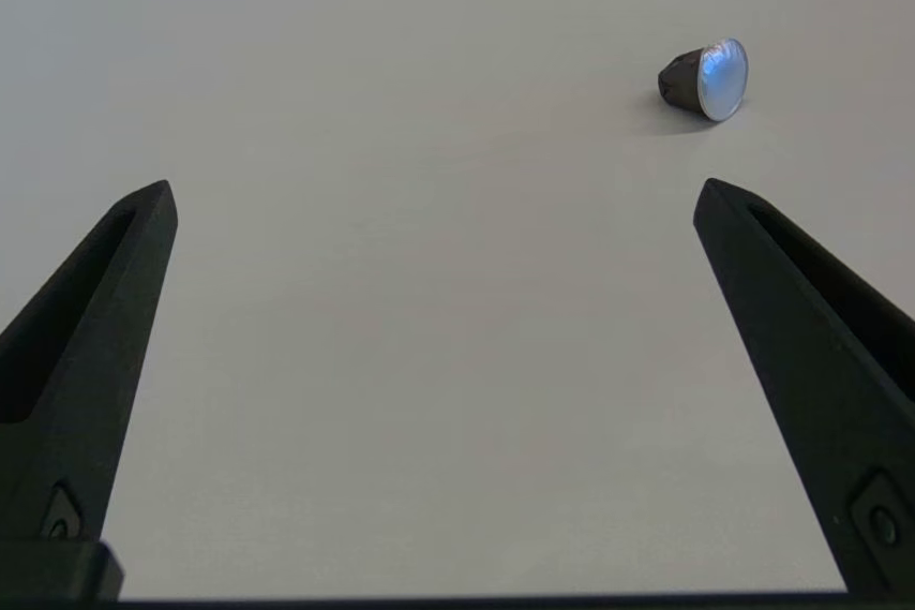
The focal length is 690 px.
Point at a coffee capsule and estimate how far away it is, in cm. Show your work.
Location: (709, 80)
Edge pixels: (694, 51), (719, 121)
Apparent span = √((719 − 694)² + (121 − 51)²) = 74 px
Physical span ≈ 3.4 cm
Distance = focal length × physical span ÷ apparent span = 690 × 3.4 ÷ 74 = 31.7 cm
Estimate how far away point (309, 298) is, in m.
0.256
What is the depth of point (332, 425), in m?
0.213
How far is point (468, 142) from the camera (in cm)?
31.8
